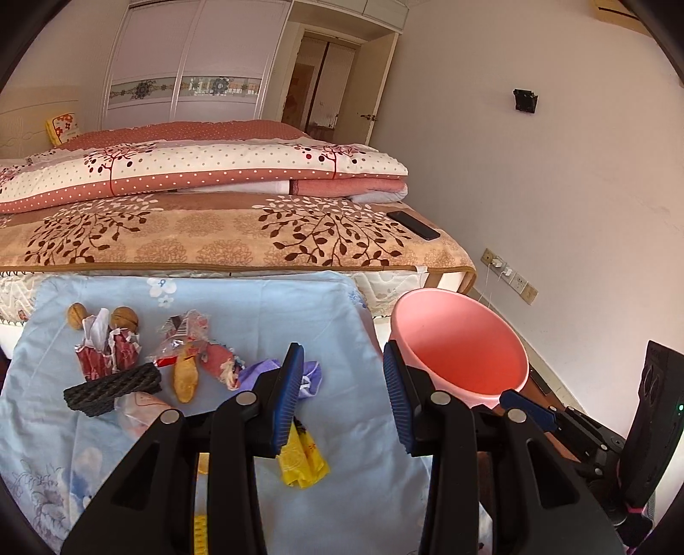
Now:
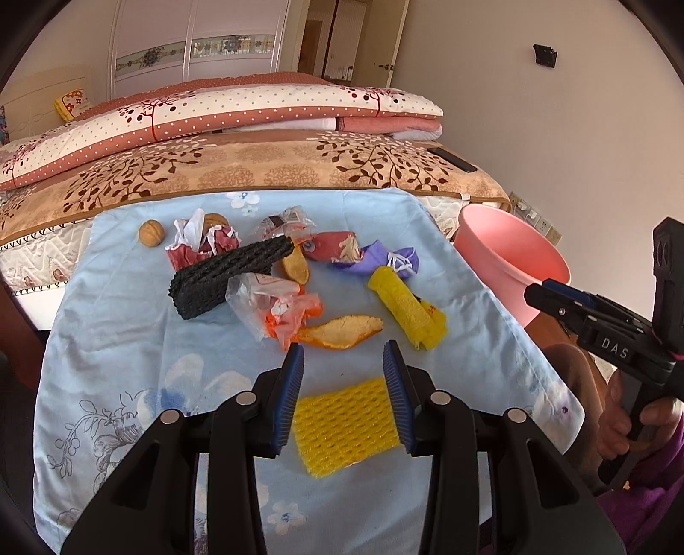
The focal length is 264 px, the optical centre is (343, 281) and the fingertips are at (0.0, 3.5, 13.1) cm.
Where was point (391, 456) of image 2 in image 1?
out of view
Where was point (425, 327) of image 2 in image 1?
[293, 472]
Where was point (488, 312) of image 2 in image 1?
[397, 440]
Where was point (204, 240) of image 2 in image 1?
[107, 342]
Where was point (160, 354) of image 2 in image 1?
[73, 441]
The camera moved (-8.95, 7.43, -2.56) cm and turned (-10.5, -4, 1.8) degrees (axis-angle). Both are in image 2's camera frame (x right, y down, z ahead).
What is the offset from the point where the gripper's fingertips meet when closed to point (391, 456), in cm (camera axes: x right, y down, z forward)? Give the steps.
Same point in image 1: out of view, so can't triangulate
Estimated depth ~ 15.1 cm
Right of the camera ~ 3.4 cm
Down from the camera ~ 12.1 cm
From the fingertips = (right, down, depth) - fingertips = (3.4, 12.1, 15.1) - (0.0, 3.5, 13.1) = (3.4, 8.6, 2.0) cm
Between the fingers? no
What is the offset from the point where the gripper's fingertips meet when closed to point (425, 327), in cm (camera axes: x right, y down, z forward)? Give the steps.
Same point in image 1: (293, 472)
Lens distortion: too large to triangulate
Estimated depth ~ 21.0 cm
Right of the camera ~ 6.9 cm
Down from the camera ~ 3.8 cm
From the fingertips = (right, down, depth) - fingertips = (6.9, 3.8, 21.0) - (0.0, 3.5, 13.1) = (6.9, 0.3, 7.9) cm
Between the fingers? no
